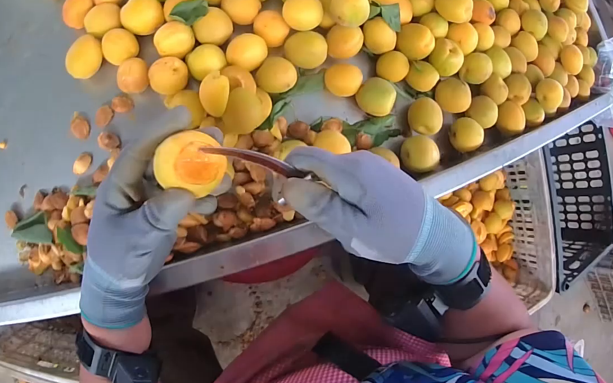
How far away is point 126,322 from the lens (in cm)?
24.3

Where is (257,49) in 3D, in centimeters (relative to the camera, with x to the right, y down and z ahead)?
(-5.2, -15.1, 34.6)

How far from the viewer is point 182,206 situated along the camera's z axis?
0.214m

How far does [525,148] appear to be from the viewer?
407 millimetres

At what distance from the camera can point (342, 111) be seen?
1.324ft

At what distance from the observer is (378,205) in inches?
8.39

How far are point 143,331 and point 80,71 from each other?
0.286 meters

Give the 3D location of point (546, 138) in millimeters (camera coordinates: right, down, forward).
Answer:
(358, -67, 418)

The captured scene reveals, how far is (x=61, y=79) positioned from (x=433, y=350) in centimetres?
58.2

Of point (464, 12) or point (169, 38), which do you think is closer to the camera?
point (169, 38)

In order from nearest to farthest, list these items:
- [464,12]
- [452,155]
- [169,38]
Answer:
[169,38] < [464,12] < [452,155]

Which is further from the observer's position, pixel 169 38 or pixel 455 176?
pixel 455 176

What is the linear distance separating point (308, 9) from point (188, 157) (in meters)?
0.225

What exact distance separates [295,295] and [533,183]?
2.002ft

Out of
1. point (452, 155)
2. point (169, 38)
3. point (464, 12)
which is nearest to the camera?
point (169, 38)

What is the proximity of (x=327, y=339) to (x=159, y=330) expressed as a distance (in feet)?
0.790

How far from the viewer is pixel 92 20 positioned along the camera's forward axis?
12.20 inches

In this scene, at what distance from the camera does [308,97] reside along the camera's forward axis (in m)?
0.387

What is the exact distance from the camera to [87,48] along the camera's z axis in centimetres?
30.1

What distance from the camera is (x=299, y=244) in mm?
341

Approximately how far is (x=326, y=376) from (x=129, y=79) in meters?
0.386

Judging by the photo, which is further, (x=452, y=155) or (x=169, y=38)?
(x=452, y=155)

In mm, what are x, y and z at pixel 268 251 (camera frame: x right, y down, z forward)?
(-37, 59, 336)
